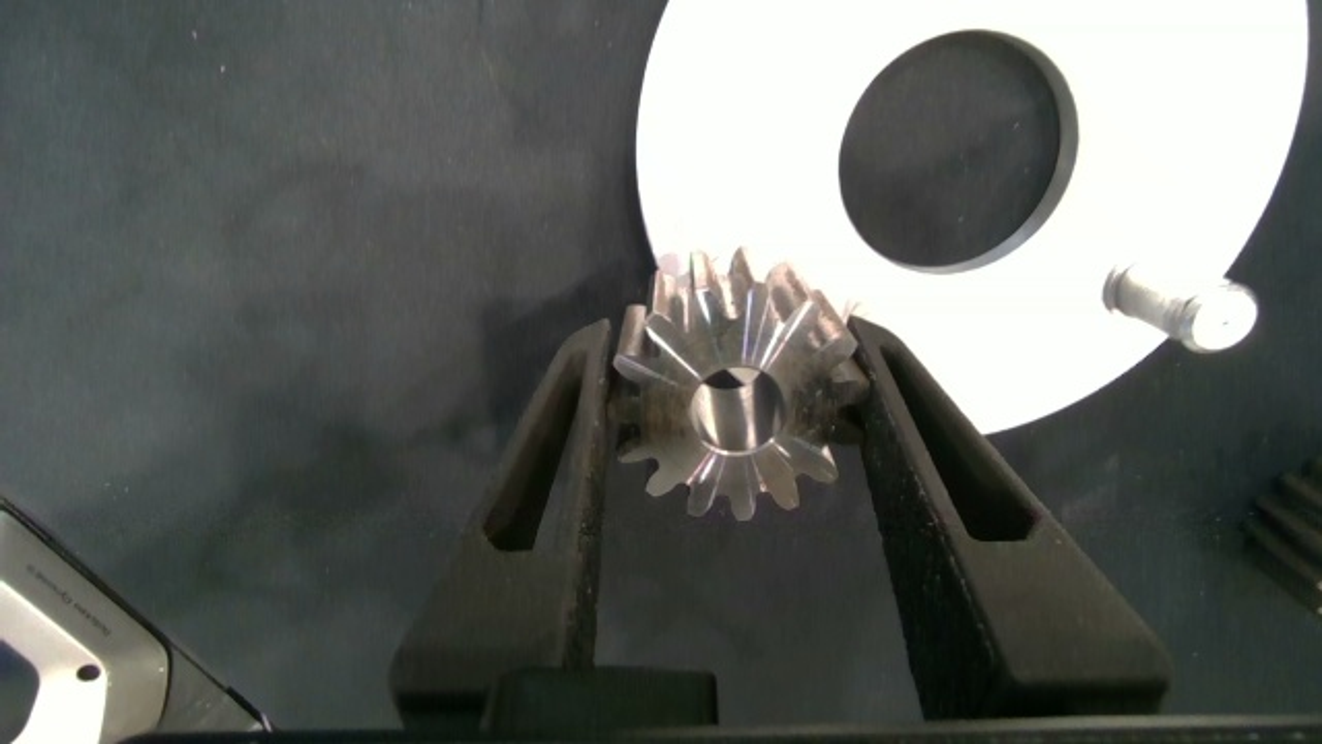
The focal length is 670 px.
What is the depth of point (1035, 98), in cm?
14.3
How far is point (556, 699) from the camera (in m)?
0.058
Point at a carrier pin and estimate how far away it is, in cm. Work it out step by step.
Position in the image: (1178, 306)
Edge pixels: (1174, 339), (1184, 280)
Apparent span = √((1184 - 1174)² + (339 - 280)²) = 60 px
Actual span ≈ 1.2 cm
Depth = focal length × actual span / apparent span = 670 × 1.2 / 60 = 13.4 cm
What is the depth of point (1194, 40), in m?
0.135
